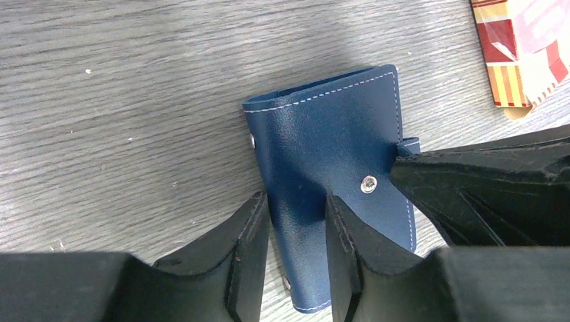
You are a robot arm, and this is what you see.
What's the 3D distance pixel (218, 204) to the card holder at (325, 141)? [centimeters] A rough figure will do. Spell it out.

Five centimetres

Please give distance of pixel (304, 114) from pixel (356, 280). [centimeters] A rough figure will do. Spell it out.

Eight centimetres

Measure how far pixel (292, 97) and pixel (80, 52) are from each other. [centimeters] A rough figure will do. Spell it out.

Seven centimetres

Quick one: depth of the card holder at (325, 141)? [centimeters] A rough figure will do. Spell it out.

Fourteen centimetres

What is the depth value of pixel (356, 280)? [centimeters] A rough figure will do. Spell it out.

Six centimetres

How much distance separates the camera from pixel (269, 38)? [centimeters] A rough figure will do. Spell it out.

Fourteen centimetres

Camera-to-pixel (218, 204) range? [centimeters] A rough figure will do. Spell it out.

Fourteen centimetres

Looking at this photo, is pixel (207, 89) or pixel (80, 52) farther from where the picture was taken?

Pixel (207, 89)

